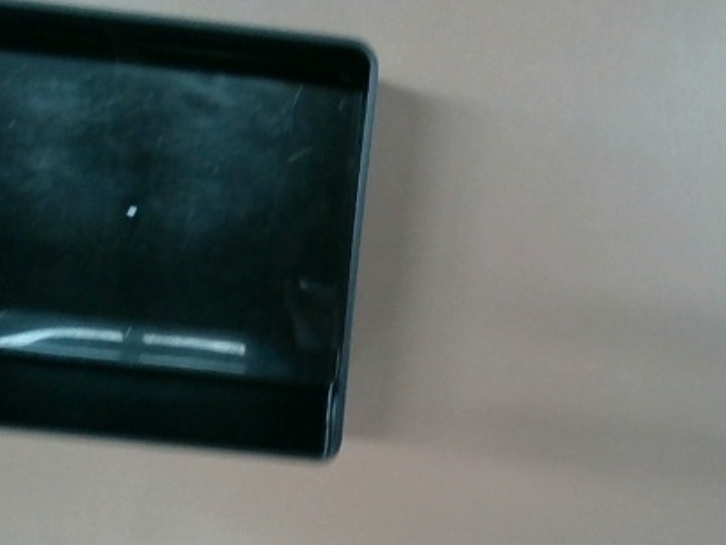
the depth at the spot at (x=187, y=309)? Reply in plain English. The distance from the camera to the spot at (x=187, y=309) is 502 millimetres.
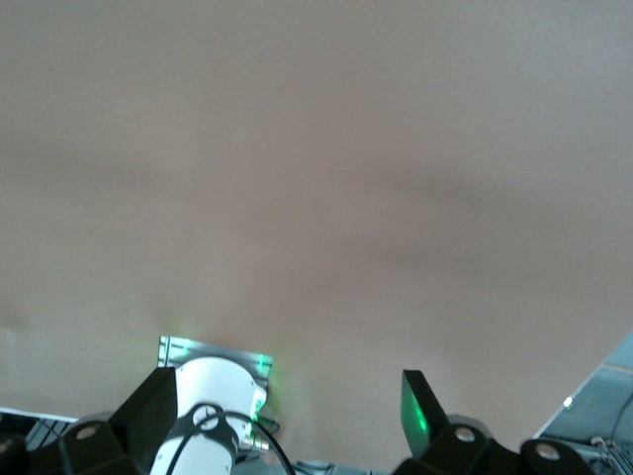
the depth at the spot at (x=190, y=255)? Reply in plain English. The distance from the camera to the spot at (x=190, y=255) is 569 millimetres.
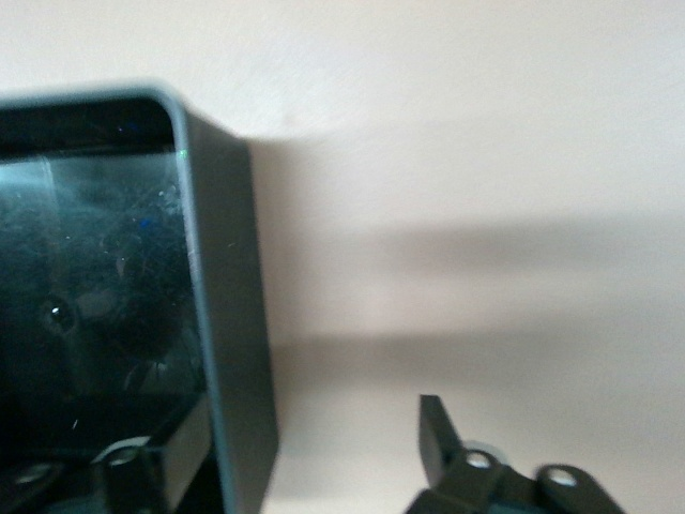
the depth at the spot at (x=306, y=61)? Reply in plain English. The distance from the camera to the spot at (x=306, y=61) is 244 millimetres.
